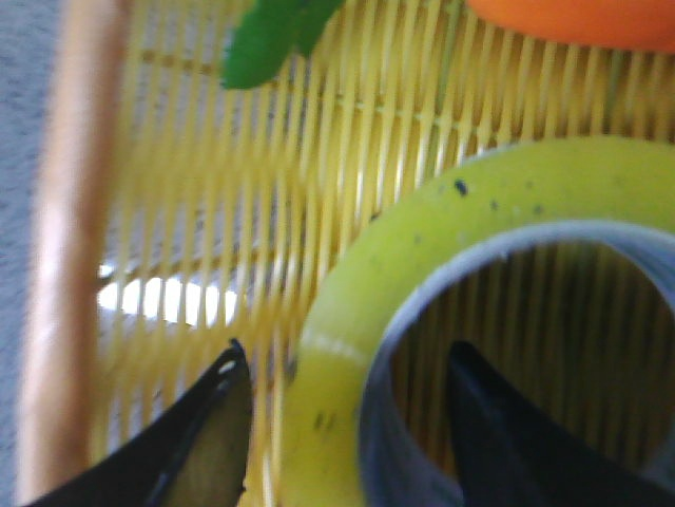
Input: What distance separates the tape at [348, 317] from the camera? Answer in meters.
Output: 0.098 meters.
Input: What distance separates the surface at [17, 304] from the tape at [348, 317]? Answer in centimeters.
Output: 14.1 centimeters.
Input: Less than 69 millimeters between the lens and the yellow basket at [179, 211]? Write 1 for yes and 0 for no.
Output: 0
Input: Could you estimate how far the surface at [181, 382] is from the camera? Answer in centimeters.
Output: 13.3 centimeters.
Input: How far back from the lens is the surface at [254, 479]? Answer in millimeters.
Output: 148 millimeters.
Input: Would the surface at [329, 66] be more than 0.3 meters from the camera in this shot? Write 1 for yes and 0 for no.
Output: 0
